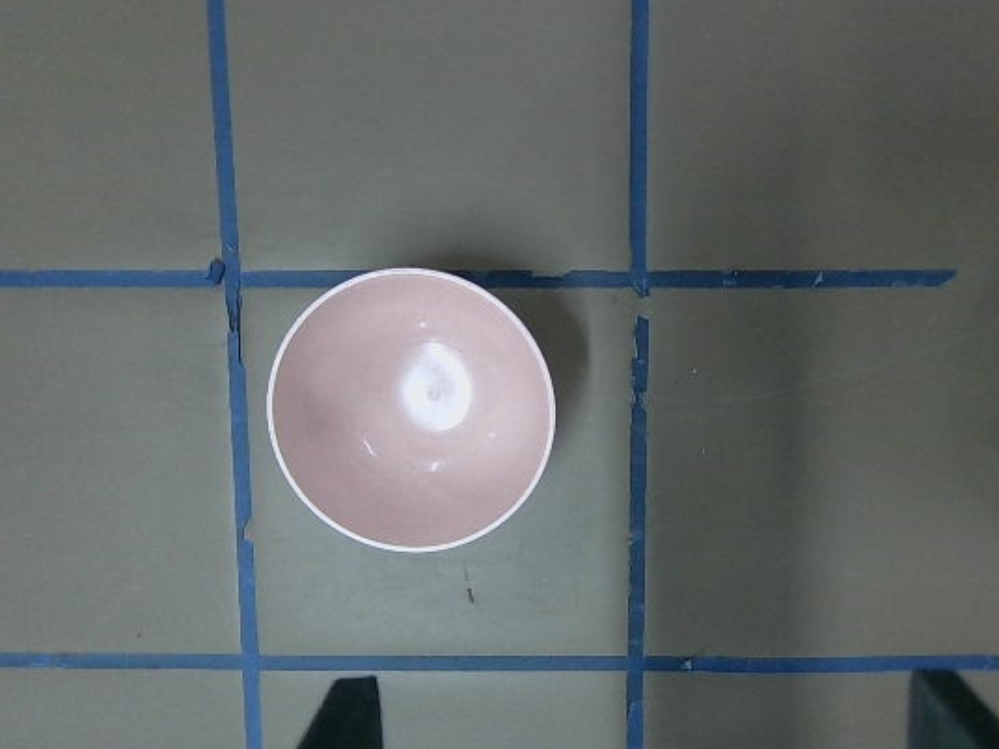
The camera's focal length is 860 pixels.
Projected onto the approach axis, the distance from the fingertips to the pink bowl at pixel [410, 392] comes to 35 centimetres.
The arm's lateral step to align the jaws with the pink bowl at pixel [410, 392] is 11 centimetres to the left.
